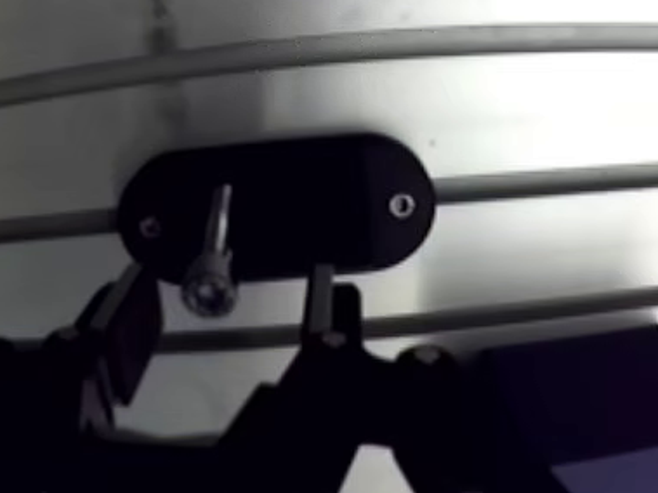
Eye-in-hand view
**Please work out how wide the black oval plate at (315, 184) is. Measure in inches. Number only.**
1.8

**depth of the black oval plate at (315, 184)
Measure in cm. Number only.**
21.1

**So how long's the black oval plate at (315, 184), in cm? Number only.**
10.5

